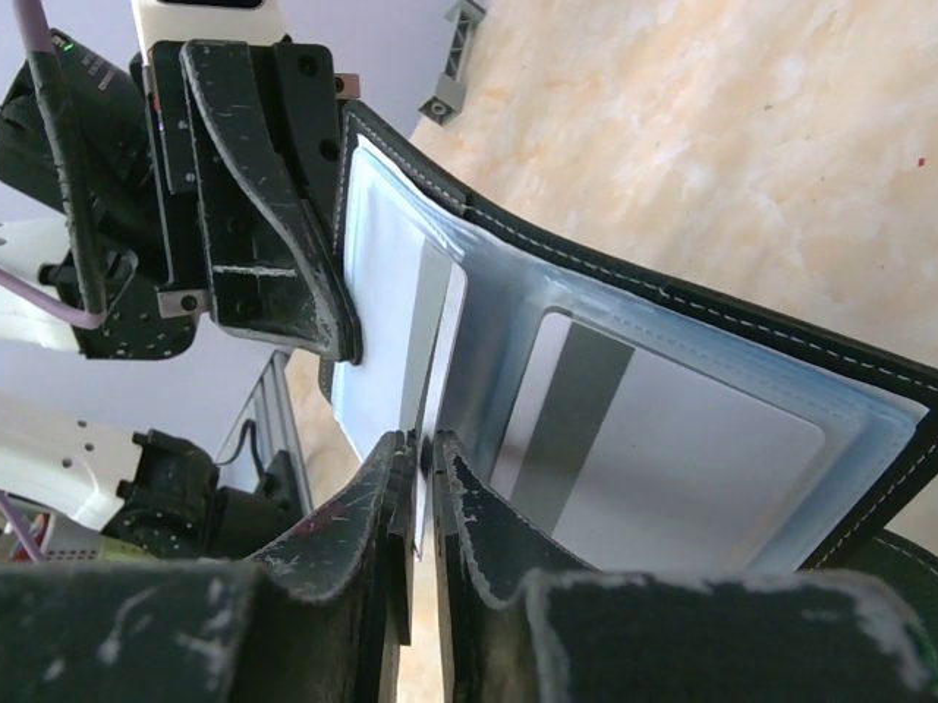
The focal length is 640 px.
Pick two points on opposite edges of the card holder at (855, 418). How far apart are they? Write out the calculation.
Real size ~ 14.0 cm
Opposite edges: (344, 273), (887, 520)
Size in the image = sqrt((887 - 344)**2 + (520 - 273)**2) = 597 px
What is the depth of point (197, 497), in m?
0.498
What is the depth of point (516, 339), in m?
0.138
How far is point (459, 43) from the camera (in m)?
0.632
